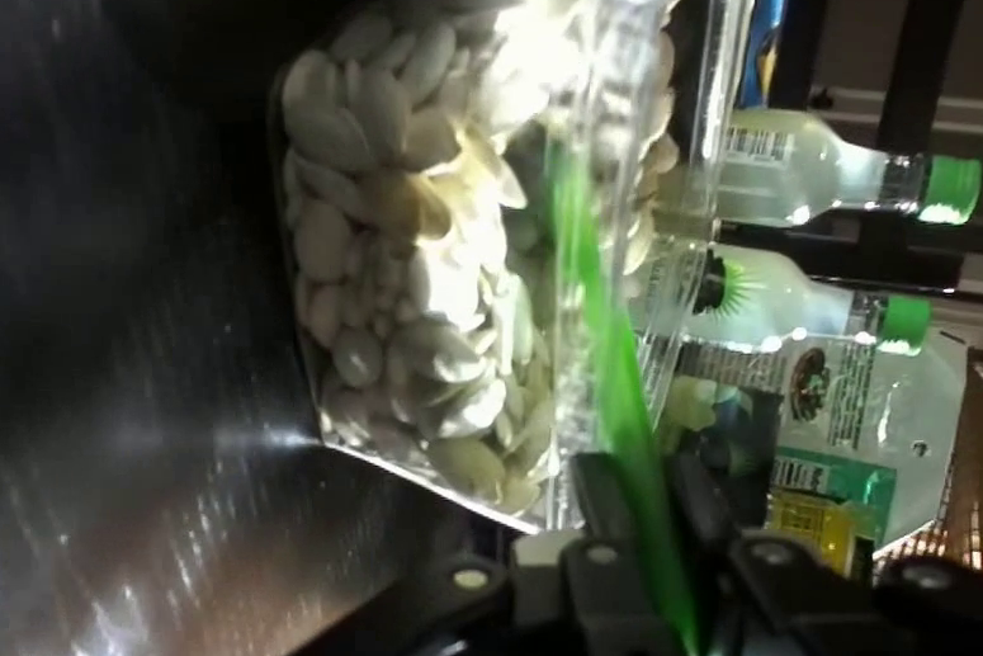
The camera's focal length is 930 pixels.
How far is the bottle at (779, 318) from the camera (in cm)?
42.9
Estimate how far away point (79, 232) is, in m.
0.13
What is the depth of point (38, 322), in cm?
12.5
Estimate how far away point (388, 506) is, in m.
0.27
